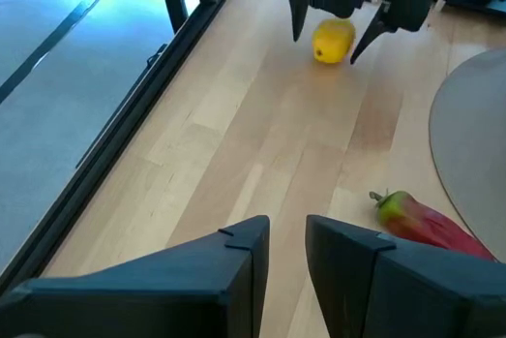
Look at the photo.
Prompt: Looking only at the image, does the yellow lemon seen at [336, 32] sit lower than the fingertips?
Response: No.

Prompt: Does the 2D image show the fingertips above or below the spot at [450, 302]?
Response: Above.

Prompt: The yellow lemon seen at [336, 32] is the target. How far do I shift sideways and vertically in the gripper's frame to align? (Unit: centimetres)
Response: Right: 8.6 centimetres, then up: 9.4 centimetres.

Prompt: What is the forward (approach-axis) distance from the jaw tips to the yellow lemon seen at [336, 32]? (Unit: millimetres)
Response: About 341 millimetres.

